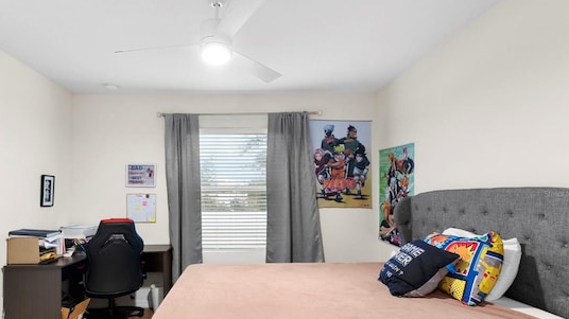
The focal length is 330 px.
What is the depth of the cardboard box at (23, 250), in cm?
276.4
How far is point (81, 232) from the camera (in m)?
3.414
